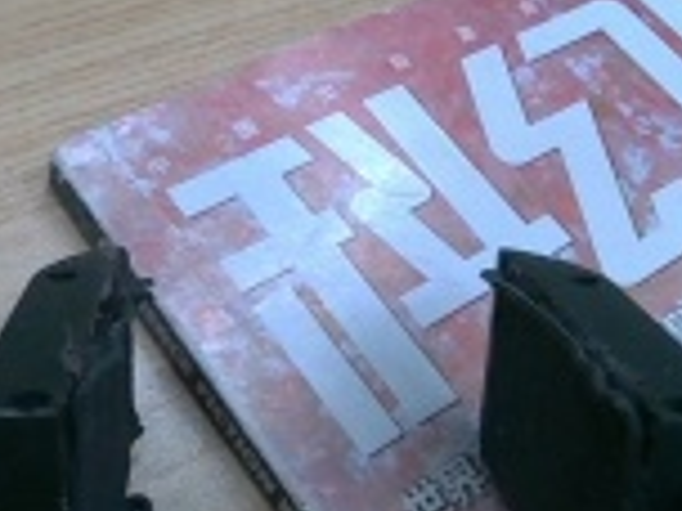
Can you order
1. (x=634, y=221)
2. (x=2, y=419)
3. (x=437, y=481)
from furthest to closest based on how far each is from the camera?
(x=634, y=221), (x=437, y=481), (x=2, y=419)

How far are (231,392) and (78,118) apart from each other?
0.046 meters

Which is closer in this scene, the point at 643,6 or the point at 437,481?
the point at 437,481

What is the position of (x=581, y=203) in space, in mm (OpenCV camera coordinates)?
(30, -7, 129)

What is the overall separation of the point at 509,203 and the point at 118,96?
55mm

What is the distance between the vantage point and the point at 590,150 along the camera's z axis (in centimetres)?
14.3

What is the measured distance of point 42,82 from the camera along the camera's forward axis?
132 millimetres

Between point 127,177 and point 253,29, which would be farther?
point 253,29

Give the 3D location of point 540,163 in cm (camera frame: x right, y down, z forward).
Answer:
(2.7, -1.3, 13.8)

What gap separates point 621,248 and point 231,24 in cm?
6.6

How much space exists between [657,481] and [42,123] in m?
0.090

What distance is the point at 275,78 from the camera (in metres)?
0.136

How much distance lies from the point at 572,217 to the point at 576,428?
0.158ft

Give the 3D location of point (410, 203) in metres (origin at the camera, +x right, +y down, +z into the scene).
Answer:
(0.008, -0.007, 0.127)

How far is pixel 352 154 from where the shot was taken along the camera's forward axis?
13.2 cm

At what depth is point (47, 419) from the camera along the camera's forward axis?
0.066 meters

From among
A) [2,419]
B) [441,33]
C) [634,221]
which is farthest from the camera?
[441,33]

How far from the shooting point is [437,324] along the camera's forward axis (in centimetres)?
10.7

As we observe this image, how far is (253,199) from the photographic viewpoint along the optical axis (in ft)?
0.404

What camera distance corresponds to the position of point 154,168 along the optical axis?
0.401 ft

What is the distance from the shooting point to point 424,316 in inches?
4.34

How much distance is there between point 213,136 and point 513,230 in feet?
0.131
